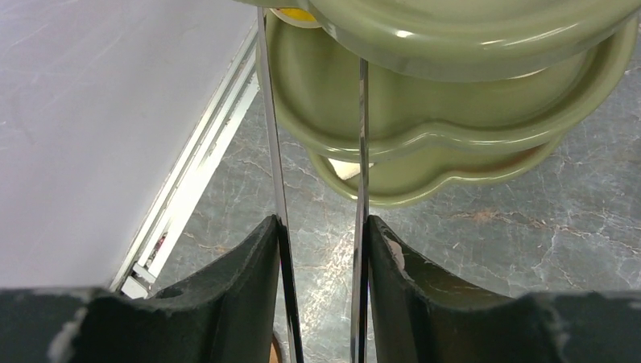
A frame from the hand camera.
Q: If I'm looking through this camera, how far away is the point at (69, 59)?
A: Approximately 286 millimetres.
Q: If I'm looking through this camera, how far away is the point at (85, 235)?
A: Approximately 392 millimetres.
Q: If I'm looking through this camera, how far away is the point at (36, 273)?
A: Approximately 364 millimetres.
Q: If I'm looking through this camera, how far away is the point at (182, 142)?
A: Approximately 447 millimetres.
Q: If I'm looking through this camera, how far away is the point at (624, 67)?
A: Approximately 177 millimetres.
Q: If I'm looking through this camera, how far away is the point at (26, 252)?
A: Approximately 342 millimetres.
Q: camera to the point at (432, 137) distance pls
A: Approximately 198 millimetres.
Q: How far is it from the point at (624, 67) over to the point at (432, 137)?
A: Approximately 104 millimetres.
